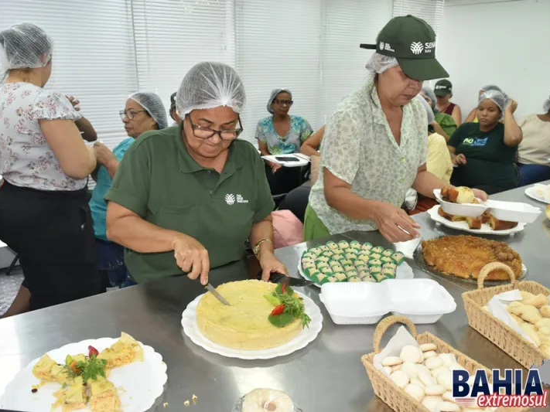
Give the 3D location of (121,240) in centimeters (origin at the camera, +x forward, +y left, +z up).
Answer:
(178, 62, -14)

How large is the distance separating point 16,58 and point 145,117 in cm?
113

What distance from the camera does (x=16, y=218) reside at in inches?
99.5

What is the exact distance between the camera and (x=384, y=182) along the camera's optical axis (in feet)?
7.80

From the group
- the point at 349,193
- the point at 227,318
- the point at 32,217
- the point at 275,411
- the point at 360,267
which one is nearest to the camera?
the point at 275,411

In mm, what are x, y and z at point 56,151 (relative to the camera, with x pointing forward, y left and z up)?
(2447, 1221, 306)

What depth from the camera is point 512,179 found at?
193 inches

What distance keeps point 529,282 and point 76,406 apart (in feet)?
4.91

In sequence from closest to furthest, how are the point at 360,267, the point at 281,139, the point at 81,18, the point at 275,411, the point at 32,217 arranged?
1. the point at 275,411
2. the point at 360,267
3. the point at 32,217
4. the point at 81,18
5. the point at 281,139

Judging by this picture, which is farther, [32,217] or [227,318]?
[32,217]

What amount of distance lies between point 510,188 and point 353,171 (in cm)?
348

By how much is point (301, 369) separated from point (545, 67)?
737 centimetres

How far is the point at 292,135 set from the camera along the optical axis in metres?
6.38

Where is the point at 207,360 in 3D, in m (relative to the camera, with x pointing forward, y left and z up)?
(1.31, 0.20, -0.46)

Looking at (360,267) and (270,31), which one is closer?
(360,267)

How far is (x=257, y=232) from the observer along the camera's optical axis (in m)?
2.06

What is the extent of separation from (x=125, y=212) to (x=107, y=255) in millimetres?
1828

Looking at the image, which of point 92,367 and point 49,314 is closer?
point 92,367

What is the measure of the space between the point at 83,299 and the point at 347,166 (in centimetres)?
132

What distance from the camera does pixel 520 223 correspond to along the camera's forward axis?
2.40 m

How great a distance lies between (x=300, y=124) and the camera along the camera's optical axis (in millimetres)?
6481

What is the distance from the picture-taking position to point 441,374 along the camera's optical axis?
112 centimetres

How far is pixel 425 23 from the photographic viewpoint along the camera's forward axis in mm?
2159
